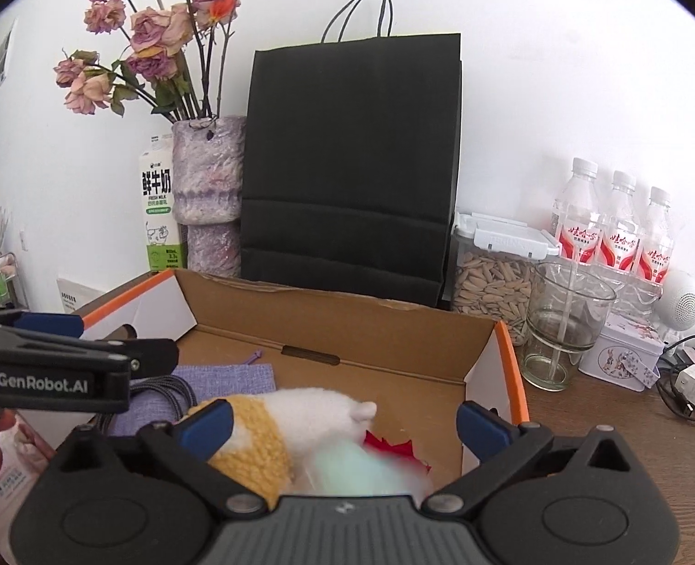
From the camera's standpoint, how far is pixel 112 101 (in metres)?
0.356

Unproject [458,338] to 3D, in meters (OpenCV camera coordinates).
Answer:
(0.095, 0.046, 0.277)

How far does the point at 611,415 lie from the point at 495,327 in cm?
16.7

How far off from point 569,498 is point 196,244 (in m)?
0.507

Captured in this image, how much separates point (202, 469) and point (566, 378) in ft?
1.109

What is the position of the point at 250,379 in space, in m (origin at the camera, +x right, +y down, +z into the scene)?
(-0.082, 0.080, 0.272)

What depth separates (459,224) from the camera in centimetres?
35.9

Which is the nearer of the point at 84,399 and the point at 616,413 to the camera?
the point at 84,399

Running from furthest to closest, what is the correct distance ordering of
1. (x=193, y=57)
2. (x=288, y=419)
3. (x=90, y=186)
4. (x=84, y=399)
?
(x=90, y=186)
(x=193, y=57)
(x=288, y=419)
(x=84, y=399)

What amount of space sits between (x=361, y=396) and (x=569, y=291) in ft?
0.663

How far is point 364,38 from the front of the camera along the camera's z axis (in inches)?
15.44

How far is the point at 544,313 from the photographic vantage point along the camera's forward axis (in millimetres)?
280

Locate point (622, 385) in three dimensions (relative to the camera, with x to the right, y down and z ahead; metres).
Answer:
(0.315, 0.105, 0.284)

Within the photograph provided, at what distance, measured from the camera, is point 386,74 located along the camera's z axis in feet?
1.019

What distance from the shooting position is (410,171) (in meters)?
0.332

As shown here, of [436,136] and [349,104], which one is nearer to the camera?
[436,136]

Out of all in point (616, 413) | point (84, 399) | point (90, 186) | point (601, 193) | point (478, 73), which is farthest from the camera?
point (90, 186)

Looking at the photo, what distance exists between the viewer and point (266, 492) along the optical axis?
13.7 centimetres

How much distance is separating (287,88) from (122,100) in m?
0.259

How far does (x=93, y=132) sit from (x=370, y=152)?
2.503 ft

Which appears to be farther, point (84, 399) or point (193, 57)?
point (193, 57)

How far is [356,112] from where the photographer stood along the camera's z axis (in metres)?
0.337

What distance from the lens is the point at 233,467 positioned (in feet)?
0.473
